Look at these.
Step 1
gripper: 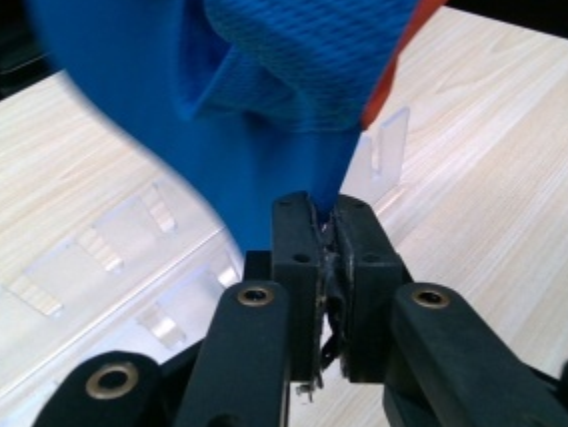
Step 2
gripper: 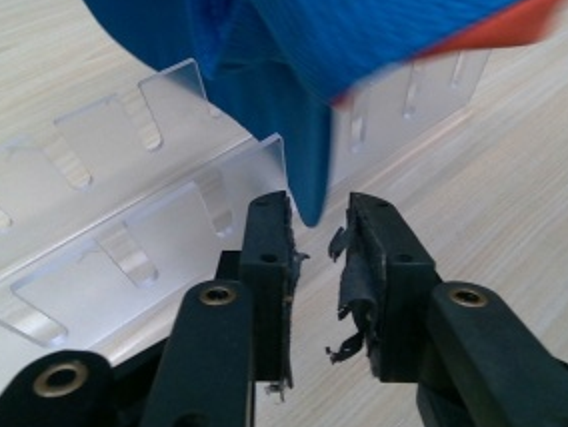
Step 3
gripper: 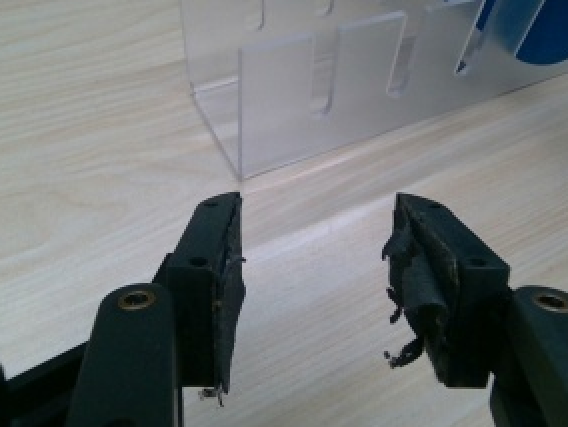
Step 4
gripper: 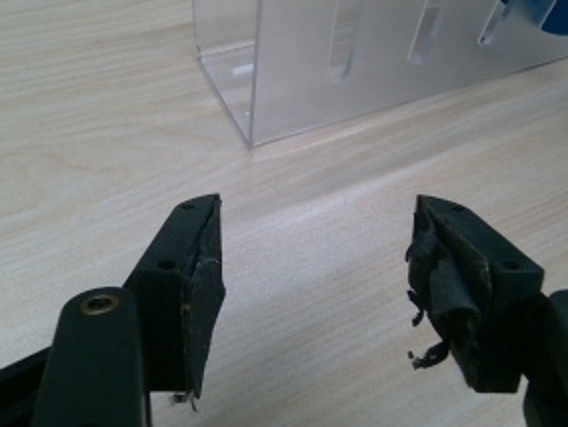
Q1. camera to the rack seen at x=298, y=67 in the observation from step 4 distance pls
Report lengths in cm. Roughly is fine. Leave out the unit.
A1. 15

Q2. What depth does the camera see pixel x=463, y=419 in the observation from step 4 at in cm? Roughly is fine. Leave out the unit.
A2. 13

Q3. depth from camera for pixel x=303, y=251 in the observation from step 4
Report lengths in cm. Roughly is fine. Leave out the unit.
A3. 15

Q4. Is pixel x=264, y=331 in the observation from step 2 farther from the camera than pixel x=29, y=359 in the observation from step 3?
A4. No

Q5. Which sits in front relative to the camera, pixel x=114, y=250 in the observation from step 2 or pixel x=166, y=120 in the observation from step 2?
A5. pixel x=114, y=250 in the observation from step 2

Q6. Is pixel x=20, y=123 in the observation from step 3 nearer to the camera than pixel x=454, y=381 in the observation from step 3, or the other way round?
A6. pixel x=454, y=381 in the observation from step 3

